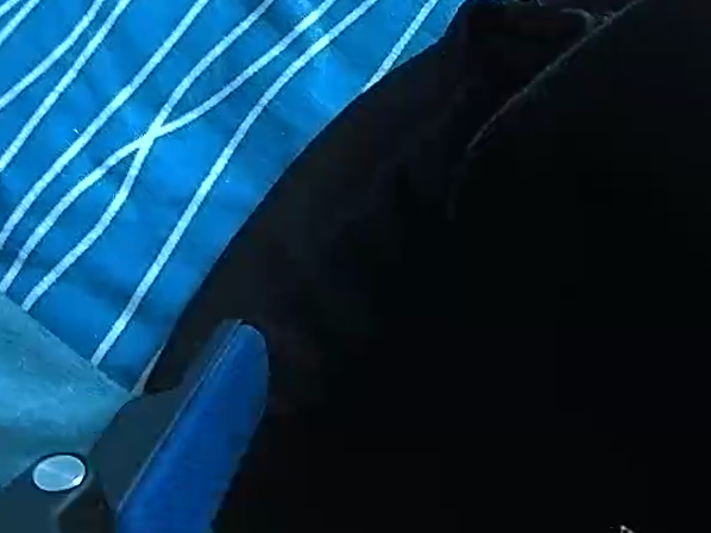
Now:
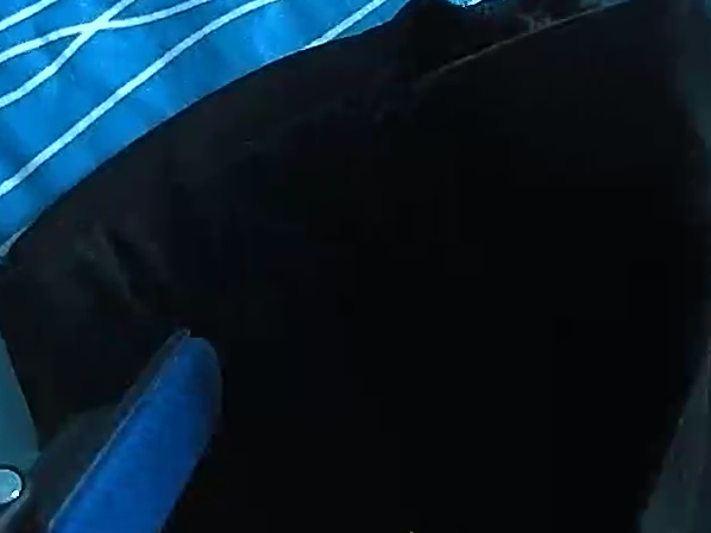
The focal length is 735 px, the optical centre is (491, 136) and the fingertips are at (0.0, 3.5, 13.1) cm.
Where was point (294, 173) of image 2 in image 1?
[406, 219]
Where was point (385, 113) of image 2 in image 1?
[476, 144]
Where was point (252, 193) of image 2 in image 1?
[367, 254]
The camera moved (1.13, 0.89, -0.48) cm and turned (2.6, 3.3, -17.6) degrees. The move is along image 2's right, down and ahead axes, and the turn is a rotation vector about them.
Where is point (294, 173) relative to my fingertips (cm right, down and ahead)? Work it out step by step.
Match in image 1: (406, 219)
Lens distortion: too large to triangulate
Depth by eye: about 16.0 cm
Right of the camera = (x - centre x) * depth / focal length = (294 - 491) * 16.0 / 735 = -4.3 cm
Down from the camera = (y - centre y) * depth / focal length = (173 - 136) * 16.0 / 735 = 0.8 cm
Offset = (right, down, depth) - fingertips = (-4.3, 0.8, 16.0) - (0.0, 3.5, 13.1) = (-4.3, -2.7, 2.9) cm
Between the fingers? no
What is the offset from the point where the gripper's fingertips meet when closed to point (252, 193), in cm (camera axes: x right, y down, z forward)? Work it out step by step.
Match in image 1: (367, 254)
Lens distortion: small
With the camera's turn undone = (367, 254) rotated by (-2.6, -3.3, 17.6) degrees = (287, 239)
Parallax in y = 239 - 193 = 46 px
Pixels from centre = 239 - 136 = 103 px
Depth = (focal length * move down - pixels from centre * move ahead) / parallax = (735 * 0.89 - 103 * (-0.48)) / 46 = (654.15 - (-49.44)) / 46 = 703.59 / 46 = 15.3 cm
Right of the camera: about -5.2 cm
Down from the camera: about 1.2 cm
Offset = (right, down, depth) - fingertips = (-5.2, 1.2, 15.3) - (0.0, 3.5, 13.1) = (-5.2, -2.3, 2.2) cm
Between the fingers? no
